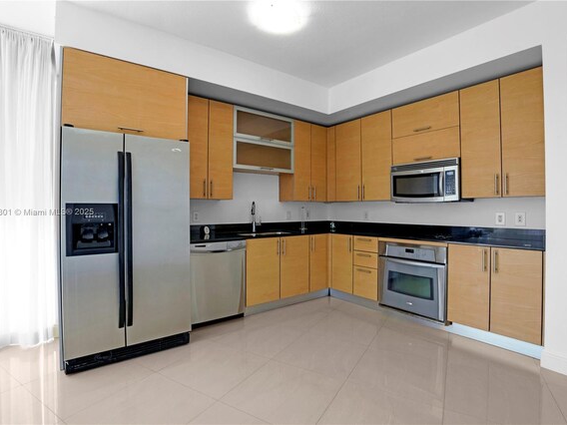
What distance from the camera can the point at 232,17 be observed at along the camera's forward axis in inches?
104

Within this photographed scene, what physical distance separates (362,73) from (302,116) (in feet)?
2.95

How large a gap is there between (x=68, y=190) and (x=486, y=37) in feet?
11.5

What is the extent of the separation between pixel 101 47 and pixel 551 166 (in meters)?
3.55

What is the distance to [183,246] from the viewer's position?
2.85m

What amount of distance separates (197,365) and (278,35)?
2842mm

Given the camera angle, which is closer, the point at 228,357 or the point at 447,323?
the point at 228,357

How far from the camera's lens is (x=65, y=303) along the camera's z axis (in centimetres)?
236

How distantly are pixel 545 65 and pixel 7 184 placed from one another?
4.38 m

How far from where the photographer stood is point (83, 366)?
2.41 meters

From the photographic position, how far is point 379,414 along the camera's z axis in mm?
1857

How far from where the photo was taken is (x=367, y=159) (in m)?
4.05

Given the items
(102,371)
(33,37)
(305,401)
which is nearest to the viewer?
(305,401)

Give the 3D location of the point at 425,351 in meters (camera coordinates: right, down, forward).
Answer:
(1.19, 1.16, 2.71)

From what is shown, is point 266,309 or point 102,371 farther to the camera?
point 266,309

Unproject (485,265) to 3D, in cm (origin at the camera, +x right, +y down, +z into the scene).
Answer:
(175, 46, 281)

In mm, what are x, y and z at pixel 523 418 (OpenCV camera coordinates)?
(1346, 1155, 1819)

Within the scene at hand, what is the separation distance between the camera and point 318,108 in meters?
4.06

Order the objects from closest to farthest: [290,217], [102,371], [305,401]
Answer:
[305,401], [102,371], [290,217]

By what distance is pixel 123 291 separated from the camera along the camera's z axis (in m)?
2.55

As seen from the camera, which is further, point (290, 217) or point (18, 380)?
point (290, 217)

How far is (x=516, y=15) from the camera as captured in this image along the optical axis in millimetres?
2529

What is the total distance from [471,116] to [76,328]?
3.78m
